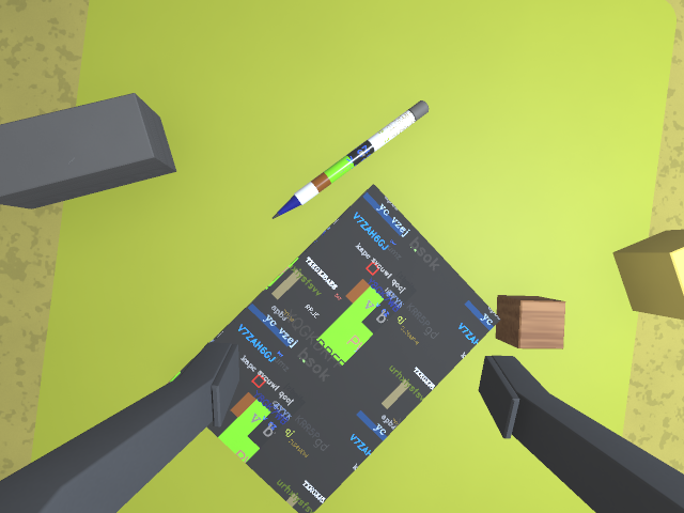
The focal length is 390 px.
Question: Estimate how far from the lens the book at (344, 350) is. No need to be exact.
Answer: About 25 cm

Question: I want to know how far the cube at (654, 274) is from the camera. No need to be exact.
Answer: About 26 cm

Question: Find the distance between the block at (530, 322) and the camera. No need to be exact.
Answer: About 25 cm

